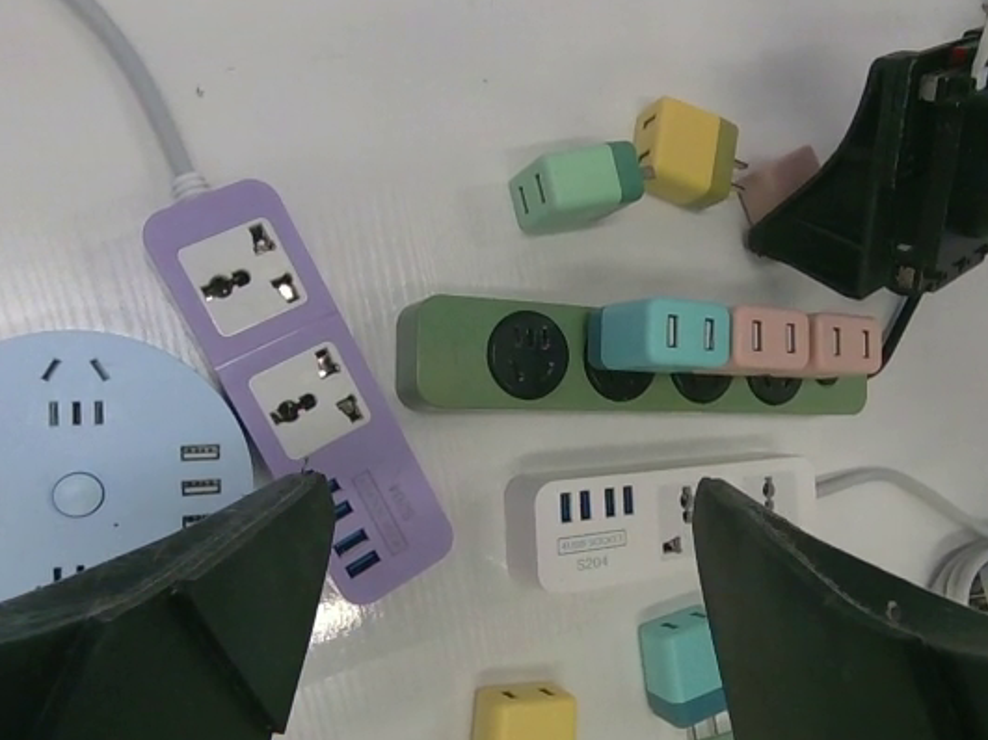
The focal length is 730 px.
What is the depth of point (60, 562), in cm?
23.1
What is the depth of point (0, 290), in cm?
24.9
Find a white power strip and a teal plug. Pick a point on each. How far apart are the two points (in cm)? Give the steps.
White power strip: at (588, 530), depth ≈ 31.2 cm
Teal plug: at (575, 186), depth ≈ 30.1 cm
Offset in the image plane ≈ 14.4 cm
Depth offset = 31.2 - 30.1 = 1.1 cm
Distance = sqrt(offset in the image plane^2 + depth offset^2) = sqrt(14.4^2 + 1.1^2) = 14.4 cm
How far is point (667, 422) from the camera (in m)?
0.365
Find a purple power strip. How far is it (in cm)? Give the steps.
Location: (270, 330)
Edge pixels: (198, 196), (402, 582)
Size in the image = sqrt((402 - 198)^2 + (582 - 196)^2) = 437 px
Physical size ≈ 15.7 cm
Distance from the camera = focal length * physical size / size in the image = 730 * 15.7 / 437 = 26.2 cm
